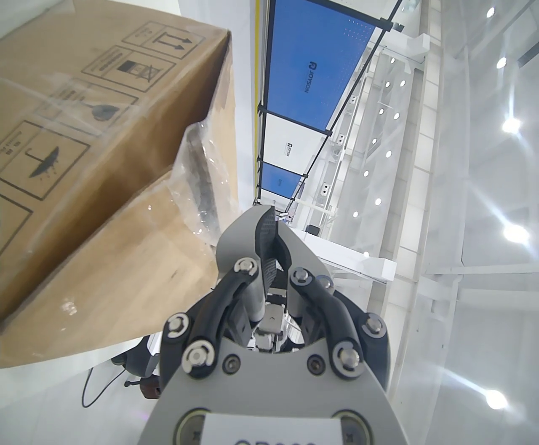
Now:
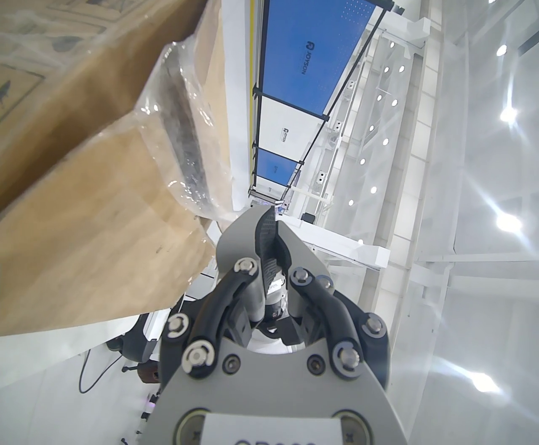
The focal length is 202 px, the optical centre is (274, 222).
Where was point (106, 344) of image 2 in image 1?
[111, 359]
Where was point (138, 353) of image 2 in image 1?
[142, 367]
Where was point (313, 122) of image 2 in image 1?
[317, 137]
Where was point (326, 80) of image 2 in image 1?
[328, 97]
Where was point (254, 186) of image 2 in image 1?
[259, 199]
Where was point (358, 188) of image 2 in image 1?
[362, 199]
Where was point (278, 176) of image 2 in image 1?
[282, 189]
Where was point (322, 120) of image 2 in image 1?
[325, 135]
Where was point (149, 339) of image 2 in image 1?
[152, 353]
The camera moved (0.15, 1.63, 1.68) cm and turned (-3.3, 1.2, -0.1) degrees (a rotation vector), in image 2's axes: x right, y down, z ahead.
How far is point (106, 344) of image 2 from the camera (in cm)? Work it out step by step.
In image 1: (111, 359)
Lens distortion: too large to triangulate
Depth by eye: about 152.4 cm
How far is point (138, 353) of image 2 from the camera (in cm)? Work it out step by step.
In image 1: (142, 367)
Lens distortion: too large to triangulate
Depth by eye: about 154.7 cm
